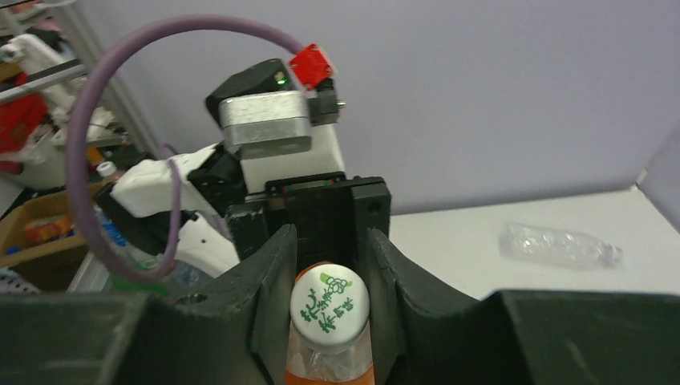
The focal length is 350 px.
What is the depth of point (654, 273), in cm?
65.6
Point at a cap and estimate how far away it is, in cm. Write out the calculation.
Location: (329, 298)
Edge pixels: (329, 264), (329, 348)
Span in the image = 348 - 264 = 84 px
Physical span: about 2.9 cm
Distance = focal length * physical span / span in the image = 350 * 2.9 / 84 = 12.1 cm
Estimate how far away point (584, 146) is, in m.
0.715
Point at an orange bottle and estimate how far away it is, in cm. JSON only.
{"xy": [329, 340], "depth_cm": 11.7}
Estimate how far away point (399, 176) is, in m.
0.752
